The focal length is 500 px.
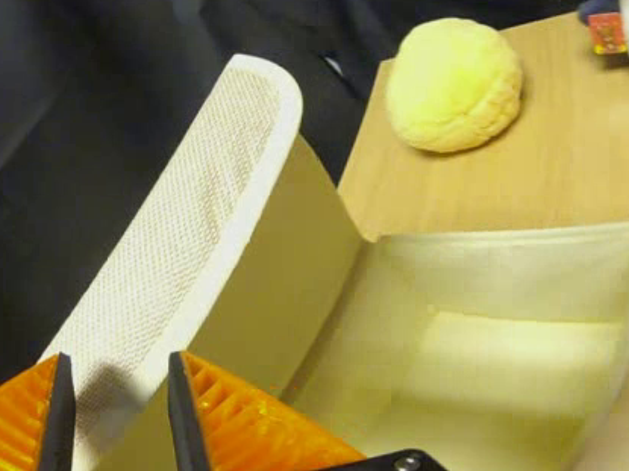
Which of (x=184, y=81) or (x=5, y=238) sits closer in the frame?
(x=5, y=238)

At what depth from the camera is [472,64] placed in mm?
482

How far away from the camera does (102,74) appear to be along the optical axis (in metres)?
0.74

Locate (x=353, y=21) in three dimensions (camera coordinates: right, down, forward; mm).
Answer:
(105, -458, 893)

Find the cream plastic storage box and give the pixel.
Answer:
(493, 317)

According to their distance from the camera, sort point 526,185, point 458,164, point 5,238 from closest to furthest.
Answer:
point 526,185
point 458,164
point 5,238

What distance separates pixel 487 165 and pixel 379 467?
51.3 cm

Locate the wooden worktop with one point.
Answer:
(600, 149)

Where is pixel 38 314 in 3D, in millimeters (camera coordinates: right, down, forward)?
(-425, 161, 704)

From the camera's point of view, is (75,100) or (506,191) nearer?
(506,191)

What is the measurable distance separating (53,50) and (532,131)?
0.73m

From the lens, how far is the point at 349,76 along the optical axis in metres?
0.98

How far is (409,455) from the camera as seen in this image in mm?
88

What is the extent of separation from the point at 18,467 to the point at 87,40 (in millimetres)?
842

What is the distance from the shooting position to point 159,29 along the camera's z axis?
2.556 ft

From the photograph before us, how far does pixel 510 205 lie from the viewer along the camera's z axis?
1.646ft

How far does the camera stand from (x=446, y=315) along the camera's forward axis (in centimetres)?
42.9

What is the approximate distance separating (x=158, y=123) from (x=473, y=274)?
668 mm

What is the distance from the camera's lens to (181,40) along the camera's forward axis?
802 mm
